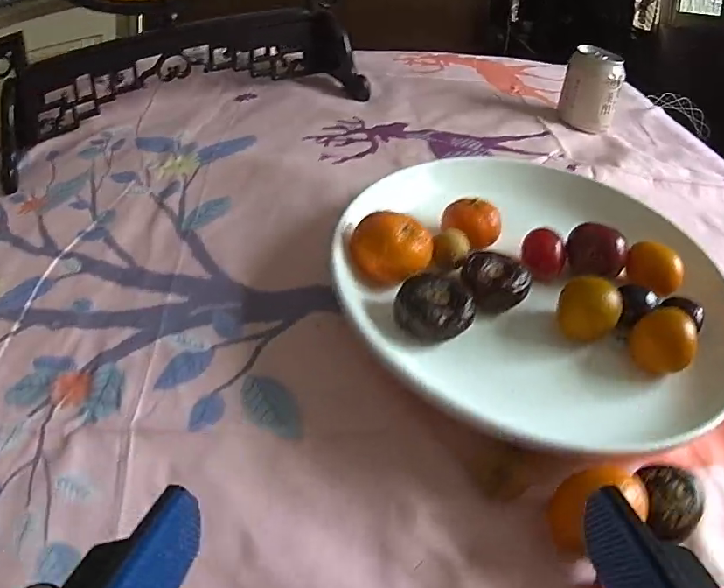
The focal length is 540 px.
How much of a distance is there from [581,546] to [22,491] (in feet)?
0.824

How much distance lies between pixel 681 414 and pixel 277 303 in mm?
230

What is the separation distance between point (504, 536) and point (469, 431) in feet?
0.181

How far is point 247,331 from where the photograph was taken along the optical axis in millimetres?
290

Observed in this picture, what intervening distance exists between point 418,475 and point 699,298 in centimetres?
22.4

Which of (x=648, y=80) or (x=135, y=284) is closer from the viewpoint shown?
(x=135, y=284)

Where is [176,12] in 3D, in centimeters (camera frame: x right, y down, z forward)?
(-19.0, -28.9, 47.3)

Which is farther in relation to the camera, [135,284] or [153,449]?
[135,284]

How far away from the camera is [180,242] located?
350 mm

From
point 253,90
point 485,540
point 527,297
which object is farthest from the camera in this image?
point 253,90

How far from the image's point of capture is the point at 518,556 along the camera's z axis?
198 mm

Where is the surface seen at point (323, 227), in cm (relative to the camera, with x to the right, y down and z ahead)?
(-2.6, -4.5, 35.9)

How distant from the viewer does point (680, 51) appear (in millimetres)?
1099

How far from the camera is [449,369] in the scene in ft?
0.874

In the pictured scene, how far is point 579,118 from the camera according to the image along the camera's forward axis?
535 millimetres

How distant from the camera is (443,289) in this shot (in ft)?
0.919

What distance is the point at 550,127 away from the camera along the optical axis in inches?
20.85

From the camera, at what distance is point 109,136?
0.476 m

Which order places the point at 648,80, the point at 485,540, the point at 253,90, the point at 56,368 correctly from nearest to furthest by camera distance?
the point at 485,540 → the point at 56,368 → the point at 253,90 → the point at 648,80

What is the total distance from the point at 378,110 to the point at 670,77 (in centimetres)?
104.1

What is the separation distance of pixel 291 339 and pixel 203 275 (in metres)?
0.080

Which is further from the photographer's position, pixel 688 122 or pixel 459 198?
pixel 688 122

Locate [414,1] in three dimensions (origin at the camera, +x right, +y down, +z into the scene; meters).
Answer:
(0.113, -0.679, 1.110)
